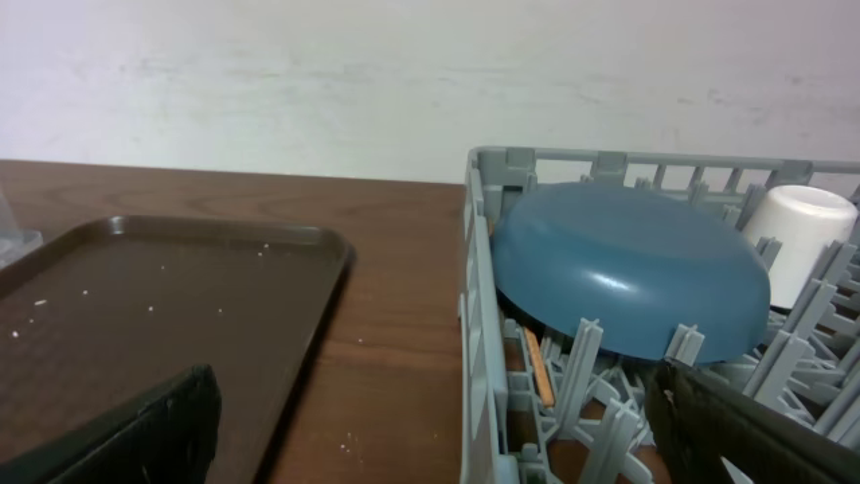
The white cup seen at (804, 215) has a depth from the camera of 33 centimetres.
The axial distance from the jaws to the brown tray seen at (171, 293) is 26 centimetres.
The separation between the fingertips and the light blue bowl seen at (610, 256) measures 21 centimetres.
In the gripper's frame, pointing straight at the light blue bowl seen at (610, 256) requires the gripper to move down.
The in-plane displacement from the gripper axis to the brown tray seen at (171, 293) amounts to 23 centimetres to the left and 13 centimetres down.
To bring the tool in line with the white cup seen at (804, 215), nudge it right.
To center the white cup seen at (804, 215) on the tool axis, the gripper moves 28 centimetres to the right and 5 centimetres down.
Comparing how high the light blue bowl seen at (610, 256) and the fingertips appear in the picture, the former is higher.
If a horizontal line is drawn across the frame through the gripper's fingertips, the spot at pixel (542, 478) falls below it.
